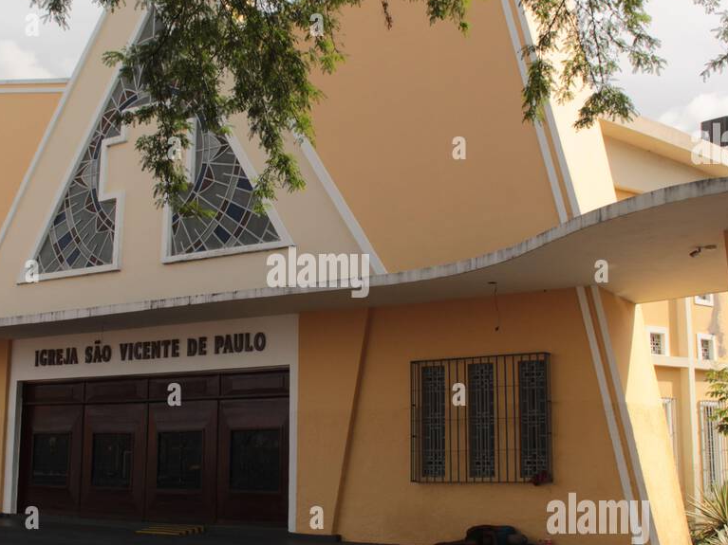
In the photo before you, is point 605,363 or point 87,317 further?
point 87,317

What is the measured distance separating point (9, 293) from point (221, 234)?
197 inches

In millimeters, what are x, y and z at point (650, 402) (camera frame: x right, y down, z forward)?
(3617, 1651, 11509)

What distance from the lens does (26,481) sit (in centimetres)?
1614

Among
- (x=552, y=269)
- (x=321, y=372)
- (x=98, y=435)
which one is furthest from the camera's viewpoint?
(x=98, y=435)

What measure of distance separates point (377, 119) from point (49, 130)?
22.9 ft

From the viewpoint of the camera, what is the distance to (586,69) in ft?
29.9

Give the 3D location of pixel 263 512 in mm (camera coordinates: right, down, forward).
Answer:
(-1508, 3601, 13271)

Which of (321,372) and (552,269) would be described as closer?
(552,269)

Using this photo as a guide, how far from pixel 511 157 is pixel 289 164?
3496mm

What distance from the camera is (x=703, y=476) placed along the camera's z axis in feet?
60.4

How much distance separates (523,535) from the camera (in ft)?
35.9

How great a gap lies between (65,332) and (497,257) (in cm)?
884

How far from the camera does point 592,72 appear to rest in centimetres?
909

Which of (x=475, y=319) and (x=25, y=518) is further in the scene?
(x=25, y=518)

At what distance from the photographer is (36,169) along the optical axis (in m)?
16.8

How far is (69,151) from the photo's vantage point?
54.1 ft

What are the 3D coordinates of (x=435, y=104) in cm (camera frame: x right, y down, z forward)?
(98, -234, 1277)

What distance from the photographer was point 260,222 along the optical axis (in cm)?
1398

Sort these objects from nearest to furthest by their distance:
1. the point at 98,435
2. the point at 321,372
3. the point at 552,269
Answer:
the point at 552,269
the point at 321,372
the point at 98,435

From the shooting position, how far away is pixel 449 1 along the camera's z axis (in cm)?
927

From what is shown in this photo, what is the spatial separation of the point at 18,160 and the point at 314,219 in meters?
7.38

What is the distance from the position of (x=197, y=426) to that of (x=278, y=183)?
410 cm
